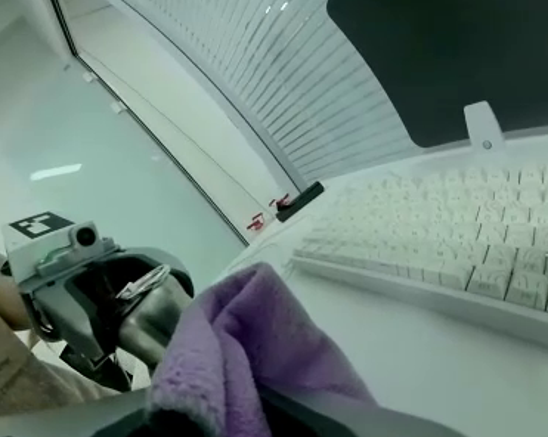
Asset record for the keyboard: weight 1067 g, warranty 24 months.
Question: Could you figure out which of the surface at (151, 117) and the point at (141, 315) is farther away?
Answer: surface at (151, 117)

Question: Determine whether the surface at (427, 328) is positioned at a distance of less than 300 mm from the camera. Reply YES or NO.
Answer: YES

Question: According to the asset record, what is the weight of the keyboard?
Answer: The keyboard weighs 1067 g.

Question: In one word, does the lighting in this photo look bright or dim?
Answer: Bright

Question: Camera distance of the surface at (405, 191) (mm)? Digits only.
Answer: 223

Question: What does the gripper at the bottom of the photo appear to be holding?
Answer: A purple cloth

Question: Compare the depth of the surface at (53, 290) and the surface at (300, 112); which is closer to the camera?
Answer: surface at (53, 290)

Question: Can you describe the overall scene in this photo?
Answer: A tilted wide-angle view shows a white desk with a light-coloured keyboard and part of a dark screen above it. A fluffy cloth is in the foreground, and on the left there is another gripper-like device with a small camera and a black-and-white square marker. Behind them are a glass panel and slatted blinds or a ribbed surface.

